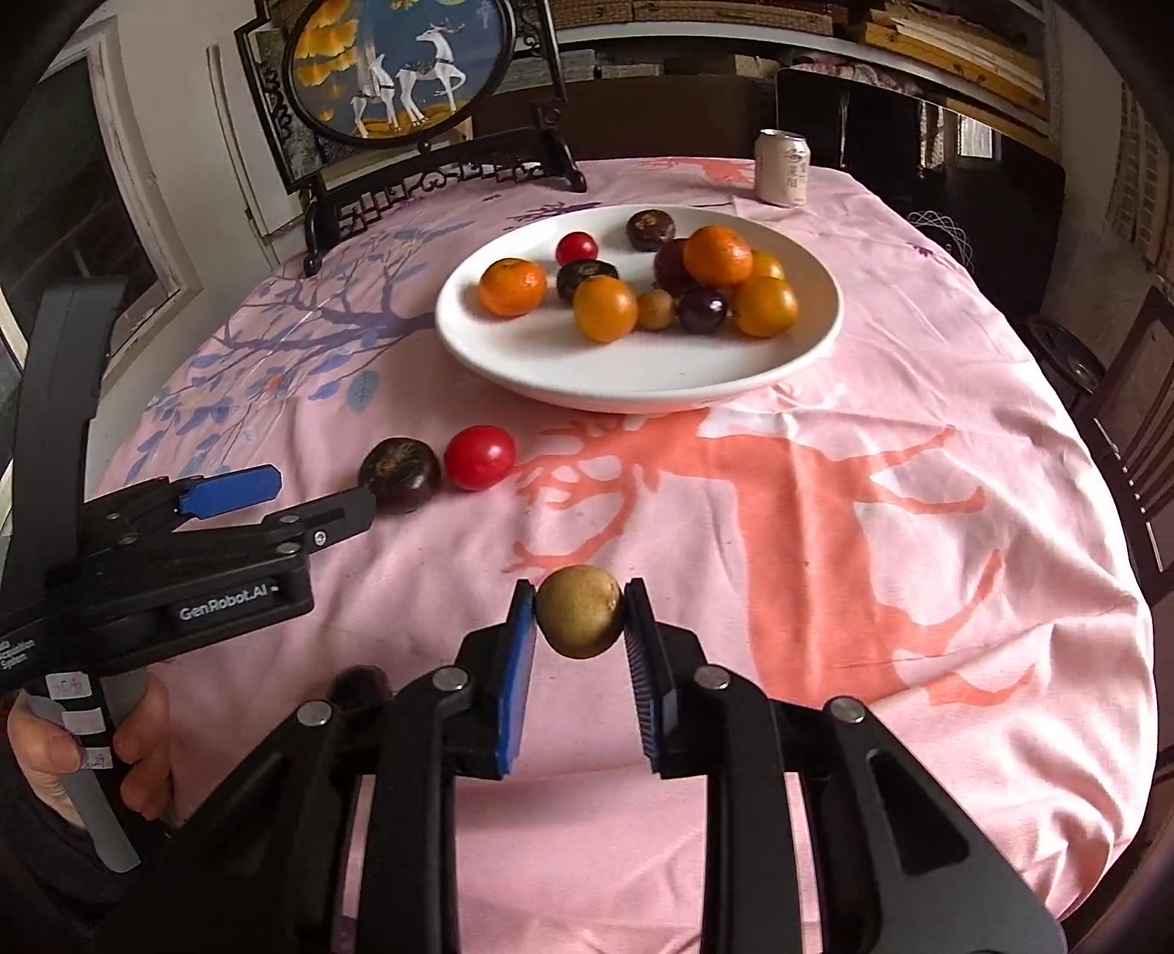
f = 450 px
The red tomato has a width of 0.03 meters.
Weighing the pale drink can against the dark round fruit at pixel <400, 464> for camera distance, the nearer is the dark round fruit.
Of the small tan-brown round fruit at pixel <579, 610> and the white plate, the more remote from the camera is the white plate.
